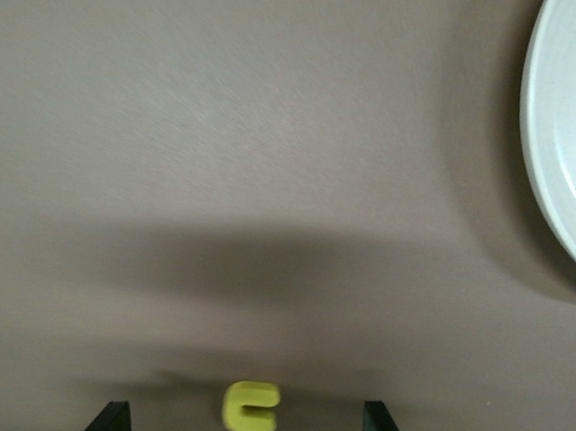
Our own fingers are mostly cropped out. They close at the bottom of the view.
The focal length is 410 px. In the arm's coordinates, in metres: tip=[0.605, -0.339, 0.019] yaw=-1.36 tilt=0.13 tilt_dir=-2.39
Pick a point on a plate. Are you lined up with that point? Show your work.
Plate: at (562, 105)
Spot straight below the gripper: (246, 374)
Gap right in the image: about 0.141 m
Gap up in the image: about 0.120 m
Image right, in the arm's axes = (cos(yaw), sin(yaw)) = (cos(-1.36), sin(-1.36)) = (0.209, -0.978)
Image up, in the arm's axes = (-sin(yaw), cos(yaw)) = (0.978, 0.209)
Move = gap right * image right + gap up * image up = 0.141 * (0.209, -0.978) + 0.120 * (0.978, 0.209) = (0.147, -0.113) m
Goal = tip + move = (0.605, -0.339) + (0.147, -0.113) = (0.752, -0.452) m
Length of the move = sqrt(0.147^2 + (-0.113)^2) = 0.185 m
Lined up (within 0.02 m)? 0.185 >= 0.02, so no
